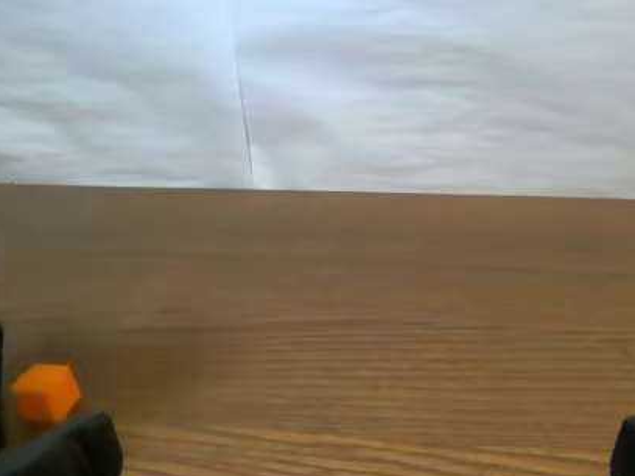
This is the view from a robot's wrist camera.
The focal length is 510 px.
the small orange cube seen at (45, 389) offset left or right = 20.6 centimetres to the left
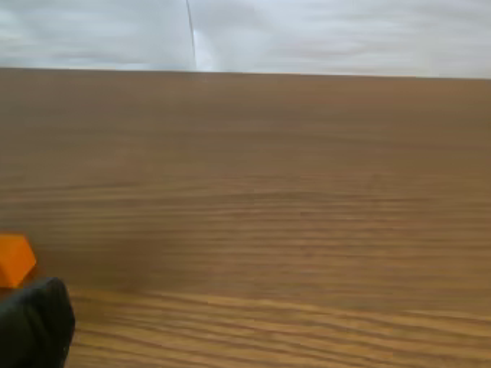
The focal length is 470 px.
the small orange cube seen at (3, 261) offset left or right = 20.5 centimetres to the left
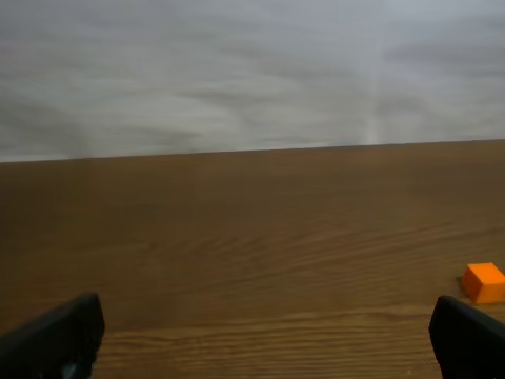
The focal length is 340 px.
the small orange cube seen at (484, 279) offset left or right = 19.3 centimetres to the right
